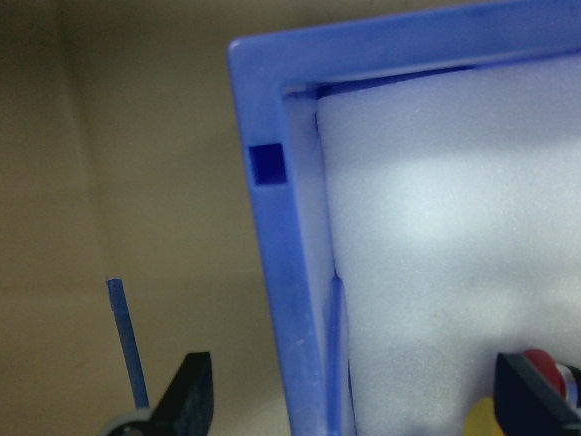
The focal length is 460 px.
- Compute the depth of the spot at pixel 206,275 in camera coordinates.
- Depth: 272 mm.
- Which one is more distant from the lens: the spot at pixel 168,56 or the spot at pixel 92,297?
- The spot at pixel 92,297, by depth.
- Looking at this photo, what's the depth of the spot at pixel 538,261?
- 235 mm or so.
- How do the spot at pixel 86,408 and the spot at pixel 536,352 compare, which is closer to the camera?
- It looks like the spot at pixel 536,352 is nearer.
